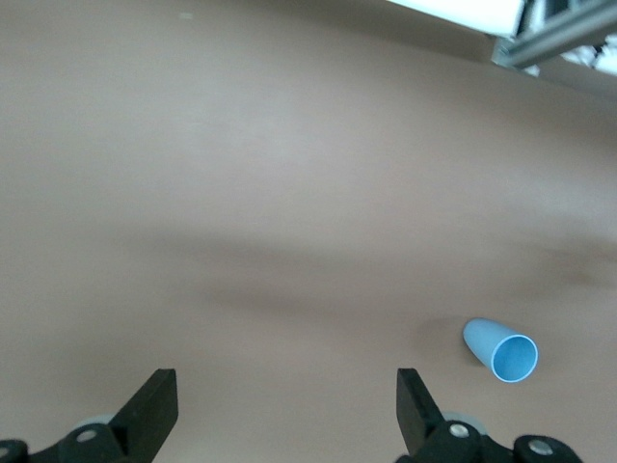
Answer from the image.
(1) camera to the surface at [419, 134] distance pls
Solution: Looks like 586 mm.
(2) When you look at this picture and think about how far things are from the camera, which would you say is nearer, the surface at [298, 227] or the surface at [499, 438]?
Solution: Going with the surface at [298, 227].
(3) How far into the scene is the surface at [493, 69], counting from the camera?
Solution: The camera is 583 mm from the surface at [493, 69].
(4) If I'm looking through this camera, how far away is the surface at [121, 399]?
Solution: It's about 588 mm away.
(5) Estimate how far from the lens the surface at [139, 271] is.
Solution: Maybe 561 mm.
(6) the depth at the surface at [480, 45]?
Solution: It's about 572 mm away.
